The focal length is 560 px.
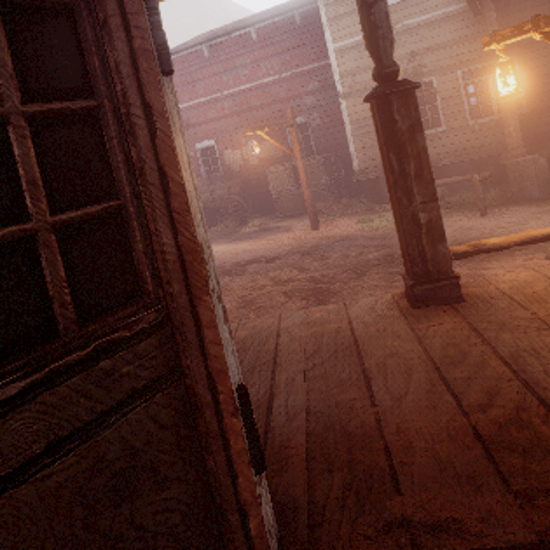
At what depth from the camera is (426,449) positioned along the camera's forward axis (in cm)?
262

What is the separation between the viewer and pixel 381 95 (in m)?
4.06

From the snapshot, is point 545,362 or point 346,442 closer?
point 346,442

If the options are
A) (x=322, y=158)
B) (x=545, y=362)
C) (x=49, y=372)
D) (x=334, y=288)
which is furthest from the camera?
(x=322, y=158)

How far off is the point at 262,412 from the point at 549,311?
1985 millimetres

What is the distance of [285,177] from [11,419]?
59.9 ft

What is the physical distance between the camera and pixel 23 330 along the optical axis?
1.86 m

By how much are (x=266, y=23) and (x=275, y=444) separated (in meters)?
19.8

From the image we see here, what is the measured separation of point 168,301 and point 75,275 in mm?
360

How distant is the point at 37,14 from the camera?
5.28ft

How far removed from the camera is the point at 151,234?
1.65 meters

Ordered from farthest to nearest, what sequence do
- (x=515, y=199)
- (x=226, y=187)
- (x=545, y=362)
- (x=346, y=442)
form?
(x=226, y=187) > (x=515, y=199) > (x=545, y=362) > (x=346, y=442)

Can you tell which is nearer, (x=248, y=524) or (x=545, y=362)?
(x=248, y=524)

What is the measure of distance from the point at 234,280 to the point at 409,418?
8737 mm

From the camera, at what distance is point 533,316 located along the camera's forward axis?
12.6ft

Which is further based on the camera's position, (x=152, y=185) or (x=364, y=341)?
(x=364, y=341)

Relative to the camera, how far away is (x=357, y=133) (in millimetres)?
16988

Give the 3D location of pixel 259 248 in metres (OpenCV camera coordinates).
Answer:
(-0.47, -0.74, 14.46)

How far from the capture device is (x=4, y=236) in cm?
129

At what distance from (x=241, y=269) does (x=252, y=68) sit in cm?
1126

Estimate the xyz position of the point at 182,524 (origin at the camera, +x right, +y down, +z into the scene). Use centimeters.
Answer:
(-29, 72, 174)

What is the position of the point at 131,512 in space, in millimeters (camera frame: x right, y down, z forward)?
(-399, 633, 1577)

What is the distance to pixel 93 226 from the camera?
1.76m
